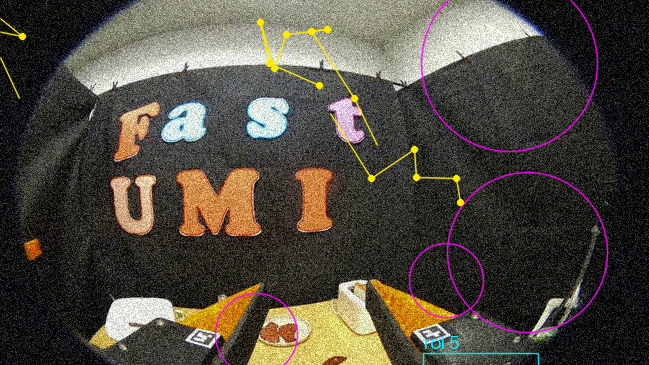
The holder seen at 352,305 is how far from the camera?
514 millimeters
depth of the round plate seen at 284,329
506 millimeters
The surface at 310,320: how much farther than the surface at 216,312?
506 millimeters
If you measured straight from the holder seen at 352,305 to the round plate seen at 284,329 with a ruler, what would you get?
265 millimeters
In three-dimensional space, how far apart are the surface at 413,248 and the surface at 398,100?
977 millimeters
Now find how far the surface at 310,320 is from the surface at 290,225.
458 millimeters
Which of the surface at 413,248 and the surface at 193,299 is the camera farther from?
the surface at 413,248
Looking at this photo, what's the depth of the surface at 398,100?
1094 millimeters
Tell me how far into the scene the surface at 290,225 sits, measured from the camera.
823 millimeters
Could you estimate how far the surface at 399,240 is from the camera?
970 millimeters
